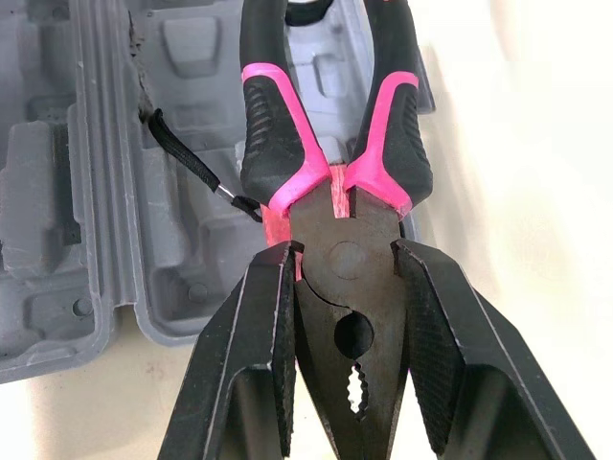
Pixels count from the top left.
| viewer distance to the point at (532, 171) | 20 cm |
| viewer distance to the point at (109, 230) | 15 cm |
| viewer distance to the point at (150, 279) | 15 cm |
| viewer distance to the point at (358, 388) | 8 cm |
